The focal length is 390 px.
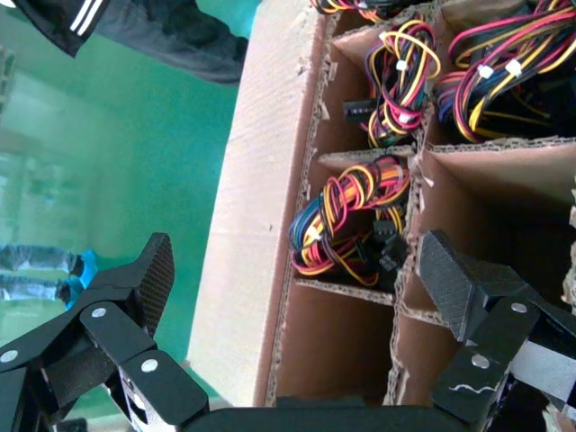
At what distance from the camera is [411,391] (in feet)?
0.729

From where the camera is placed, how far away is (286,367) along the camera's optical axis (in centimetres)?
27.7

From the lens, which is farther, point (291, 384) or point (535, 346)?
point (291, 384)

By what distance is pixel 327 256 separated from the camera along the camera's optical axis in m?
0.266

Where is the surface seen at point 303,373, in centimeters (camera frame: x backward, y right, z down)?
(-28.7, 1.1, 11.6)

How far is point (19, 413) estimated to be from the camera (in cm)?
7.3

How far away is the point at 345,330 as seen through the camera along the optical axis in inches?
12.31

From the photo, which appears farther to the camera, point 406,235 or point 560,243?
point 560,243

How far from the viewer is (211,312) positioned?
0.343 metres

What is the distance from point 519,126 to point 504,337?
21.9 centimetres

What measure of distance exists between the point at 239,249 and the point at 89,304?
21.9cm

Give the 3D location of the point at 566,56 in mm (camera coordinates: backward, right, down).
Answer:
(-189, 130, -75)

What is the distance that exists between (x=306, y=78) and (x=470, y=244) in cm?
17.7

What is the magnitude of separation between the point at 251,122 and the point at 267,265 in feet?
0.466

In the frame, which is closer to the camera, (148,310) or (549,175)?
(148,310)

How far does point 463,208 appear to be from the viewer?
0.286m

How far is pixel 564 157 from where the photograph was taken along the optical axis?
204mm

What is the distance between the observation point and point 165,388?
78mm

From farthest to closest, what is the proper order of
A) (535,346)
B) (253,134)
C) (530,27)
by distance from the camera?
(253,134), (530,27), (535,346)

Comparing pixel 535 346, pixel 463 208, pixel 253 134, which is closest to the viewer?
pixel 535 346

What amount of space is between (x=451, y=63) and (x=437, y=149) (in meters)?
0.060

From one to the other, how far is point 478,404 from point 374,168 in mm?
180

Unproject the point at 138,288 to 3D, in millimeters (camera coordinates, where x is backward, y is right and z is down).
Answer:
(-115, -45, 22)
